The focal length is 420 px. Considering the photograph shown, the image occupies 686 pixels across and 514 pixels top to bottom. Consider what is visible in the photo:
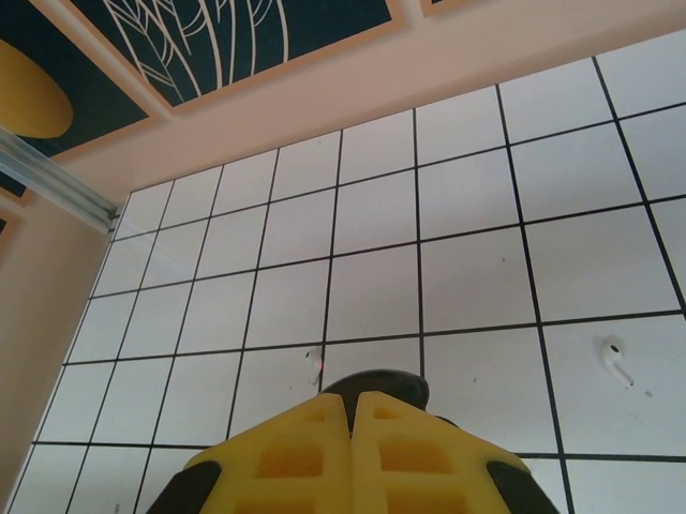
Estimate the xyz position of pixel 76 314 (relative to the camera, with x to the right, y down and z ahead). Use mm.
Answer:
(-408, 81, 644)

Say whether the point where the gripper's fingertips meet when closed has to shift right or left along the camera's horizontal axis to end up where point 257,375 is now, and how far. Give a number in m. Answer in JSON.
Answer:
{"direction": "left", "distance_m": 0.090}

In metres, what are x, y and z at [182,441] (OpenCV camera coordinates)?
(-0.167, 0.189, 0.440)

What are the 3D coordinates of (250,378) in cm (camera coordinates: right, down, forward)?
(-9.7, 12.3, 44.2)

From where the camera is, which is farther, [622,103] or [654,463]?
[622,103]

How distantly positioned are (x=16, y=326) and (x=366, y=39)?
2.028ft

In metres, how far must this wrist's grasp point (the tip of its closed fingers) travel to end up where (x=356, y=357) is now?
0.316

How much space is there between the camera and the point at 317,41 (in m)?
0.473

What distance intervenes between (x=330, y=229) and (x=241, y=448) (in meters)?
0.431

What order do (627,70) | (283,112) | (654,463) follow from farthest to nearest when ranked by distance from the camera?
(283,112)
(627,70)
(654,463)

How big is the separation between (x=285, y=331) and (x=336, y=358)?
71mm

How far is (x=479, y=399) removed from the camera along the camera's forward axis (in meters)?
0.340

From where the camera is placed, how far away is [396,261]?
1.429 feet

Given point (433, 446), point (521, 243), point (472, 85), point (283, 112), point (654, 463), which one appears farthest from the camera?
point (283, 112)

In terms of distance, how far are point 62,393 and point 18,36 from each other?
0.441m

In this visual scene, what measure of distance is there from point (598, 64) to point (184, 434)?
58.8 cm

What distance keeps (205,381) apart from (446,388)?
26.4 cm

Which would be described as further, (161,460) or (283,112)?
(283,112)

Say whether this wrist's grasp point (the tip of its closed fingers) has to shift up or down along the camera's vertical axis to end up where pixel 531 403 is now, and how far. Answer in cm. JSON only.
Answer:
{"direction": "down", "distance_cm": 7.5}

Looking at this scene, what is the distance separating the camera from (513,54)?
472 mm

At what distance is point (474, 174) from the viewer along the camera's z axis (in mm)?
447

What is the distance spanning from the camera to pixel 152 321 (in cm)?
54.8

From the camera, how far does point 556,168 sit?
1.342 ft

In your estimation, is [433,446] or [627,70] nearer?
[433,446]

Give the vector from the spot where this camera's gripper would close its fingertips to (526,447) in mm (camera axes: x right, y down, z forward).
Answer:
(134, 103, 218)

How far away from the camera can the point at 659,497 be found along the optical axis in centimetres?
26.9

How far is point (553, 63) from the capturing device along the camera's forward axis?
18.86 inches
